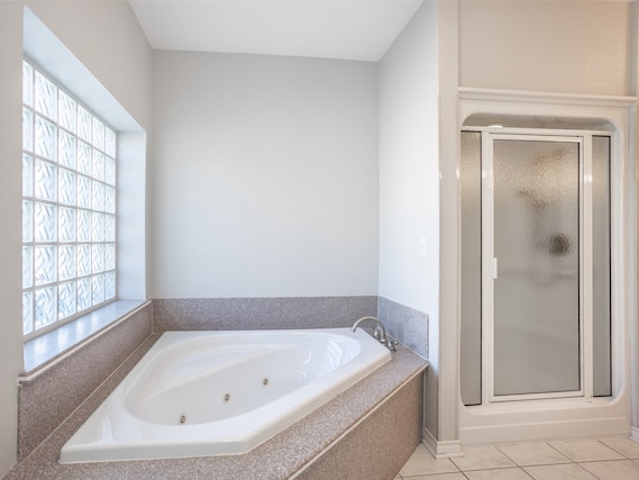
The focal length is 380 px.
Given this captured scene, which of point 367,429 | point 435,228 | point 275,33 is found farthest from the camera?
point 275,33

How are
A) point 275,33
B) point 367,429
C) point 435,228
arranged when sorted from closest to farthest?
point 367,429, point 435,228, point 275,33

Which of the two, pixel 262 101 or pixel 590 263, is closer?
pixel 590 263

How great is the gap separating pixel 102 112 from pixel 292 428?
195 cm

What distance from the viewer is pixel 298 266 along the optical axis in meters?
2.77

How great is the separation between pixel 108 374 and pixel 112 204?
1.13 meters

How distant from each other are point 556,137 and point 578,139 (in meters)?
0.15

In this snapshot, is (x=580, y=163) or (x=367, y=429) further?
(x=580, y=163)

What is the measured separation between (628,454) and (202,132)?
3154mm

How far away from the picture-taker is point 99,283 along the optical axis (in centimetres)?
223

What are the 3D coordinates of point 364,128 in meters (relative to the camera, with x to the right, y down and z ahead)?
(0.33, -0.82, 2.84)

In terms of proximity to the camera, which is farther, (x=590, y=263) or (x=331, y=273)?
(x=331, y=273)

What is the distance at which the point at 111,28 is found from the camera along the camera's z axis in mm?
1848

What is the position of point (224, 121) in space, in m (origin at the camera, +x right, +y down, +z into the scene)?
(-0.68, -0.84, 2.68)

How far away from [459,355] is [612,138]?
60.9 inches

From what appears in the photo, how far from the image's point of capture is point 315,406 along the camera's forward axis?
60.0 inches

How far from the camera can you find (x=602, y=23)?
220 cm

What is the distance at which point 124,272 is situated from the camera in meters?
2.47

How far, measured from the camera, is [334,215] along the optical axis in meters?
2.81

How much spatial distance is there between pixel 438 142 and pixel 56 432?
2055 mm

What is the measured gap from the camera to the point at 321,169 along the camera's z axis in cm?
279

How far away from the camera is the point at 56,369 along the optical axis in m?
1.31

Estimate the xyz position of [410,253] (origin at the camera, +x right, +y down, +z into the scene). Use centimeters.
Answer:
(55, 8, 234)
